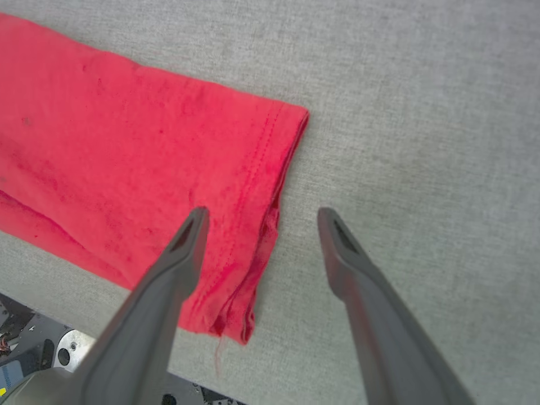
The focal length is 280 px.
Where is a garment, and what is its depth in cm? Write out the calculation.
Pixel: (67, 142)
Endpoints: (50, 251), (112, 54)
Apparent size = sqrt((112 - 50)^2 + (251 - 54)^2) = 207 px
True size ≈ 13.0 cm
Depth = focal length * true size / apparent size = 280 * 13.0 / 207 = 17.6 cm
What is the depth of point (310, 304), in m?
0.152
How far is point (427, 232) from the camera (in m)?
0.137
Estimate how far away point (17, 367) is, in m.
0.436
